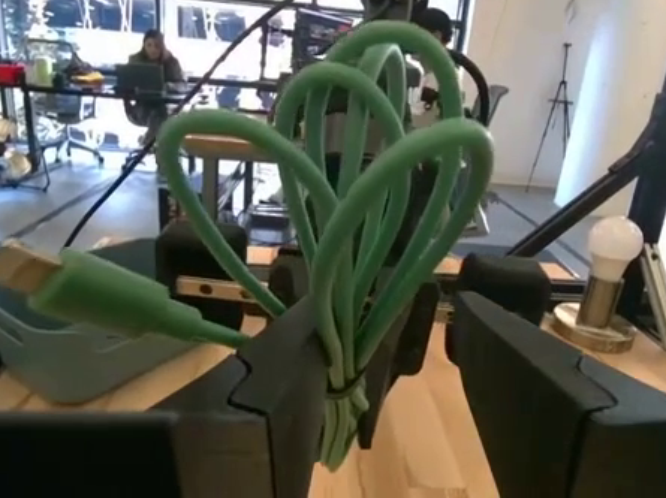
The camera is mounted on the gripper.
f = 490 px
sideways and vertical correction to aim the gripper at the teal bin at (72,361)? Approximately 23.5 cm left and 17.3 cm down.
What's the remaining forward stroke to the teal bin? About 23.2 cm.
